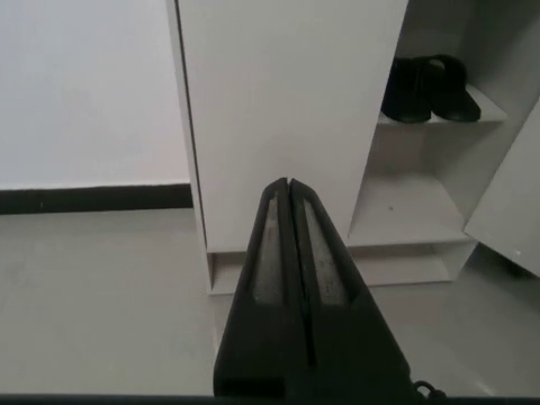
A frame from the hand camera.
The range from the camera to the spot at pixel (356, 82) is 0.52m.
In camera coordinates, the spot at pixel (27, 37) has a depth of 0.71m.
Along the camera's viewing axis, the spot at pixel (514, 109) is 0.66m out.
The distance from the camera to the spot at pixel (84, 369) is 0.71m.
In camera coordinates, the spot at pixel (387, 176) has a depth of 0.92m.
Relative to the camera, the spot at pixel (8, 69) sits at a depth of 0.75m.
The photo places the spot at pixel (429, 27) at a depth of 0.80m.
